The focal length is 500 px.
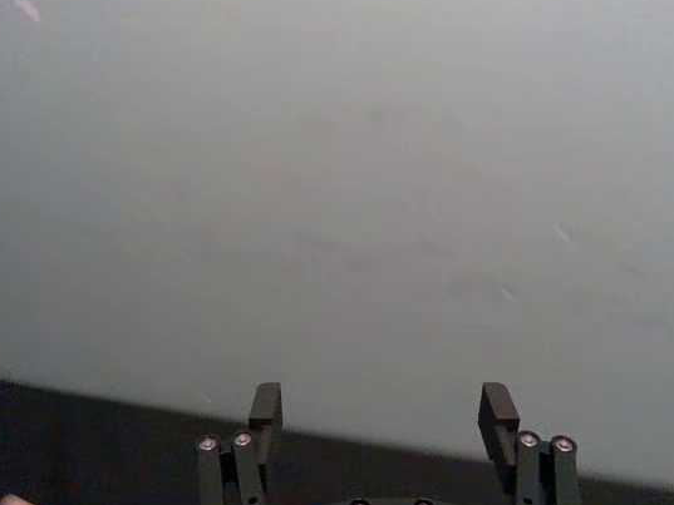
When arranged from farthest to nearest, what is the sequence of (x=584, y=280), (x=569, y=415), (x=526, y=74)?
(x=569, y=415)
(x=584, y=280)
(x=526, y=74)

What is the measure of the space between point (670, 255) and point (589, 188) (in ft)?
0.26

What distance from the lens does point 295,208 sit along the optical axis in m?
0.41

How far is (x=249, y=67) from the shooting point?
385 millimetres

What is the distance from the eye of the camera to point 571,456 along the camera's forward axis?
0.13 meters

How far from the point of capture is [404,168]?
1.245ft

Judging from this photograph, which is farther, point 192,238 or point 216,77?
point 192,238

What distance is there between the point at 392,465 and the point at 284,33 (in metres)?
0.36

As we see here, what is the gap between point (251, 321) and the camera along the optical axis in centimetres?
44.9

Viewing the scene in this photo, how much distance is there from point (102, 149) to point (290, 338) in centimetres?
23.3

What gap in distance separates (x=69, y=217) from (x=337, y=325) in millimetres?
265

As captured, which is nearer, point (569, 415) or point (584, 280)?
point (584, 280)

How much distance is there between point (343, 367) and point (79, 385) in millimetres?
279

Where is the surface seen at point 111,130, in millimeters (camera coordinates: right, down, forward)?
(-193, -104, 427)

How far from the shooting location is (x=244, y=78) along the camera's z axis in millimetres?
388

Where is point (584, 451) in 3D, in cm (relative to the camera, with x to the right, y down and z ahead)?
(21.0, 17.0, 41.2)

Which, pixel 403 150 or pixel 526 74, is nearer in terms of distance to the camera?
pixel 526 74

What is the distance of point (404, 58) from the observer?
357mm

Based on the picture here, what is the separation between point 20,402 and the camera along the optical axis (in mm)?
483

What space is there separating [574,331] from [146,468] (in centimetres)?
36.1

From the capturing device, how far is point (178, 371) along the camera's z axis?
1.581ft

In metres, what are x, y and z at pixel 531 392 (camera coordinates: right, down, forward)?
(0.163, 0.118, 0.407)

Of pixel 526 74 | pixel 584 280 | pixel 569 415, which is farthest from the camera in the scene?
pixel 569 415
